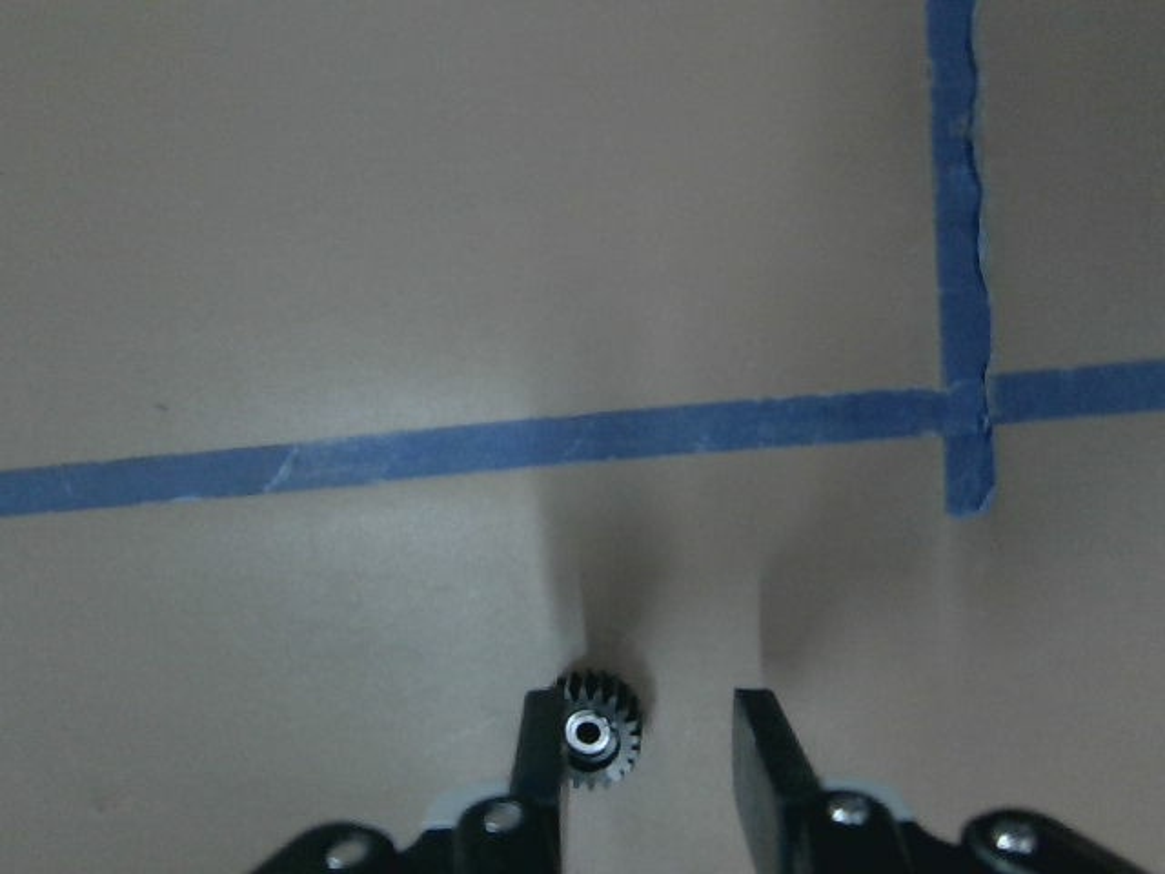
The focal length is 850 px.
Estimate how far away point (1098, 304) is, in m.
0.165
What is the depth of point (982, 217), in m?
0.163
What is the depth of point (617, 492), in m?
0.175
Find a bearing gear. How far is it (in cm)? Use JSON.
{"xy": [601, 723], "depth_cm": 17.5}
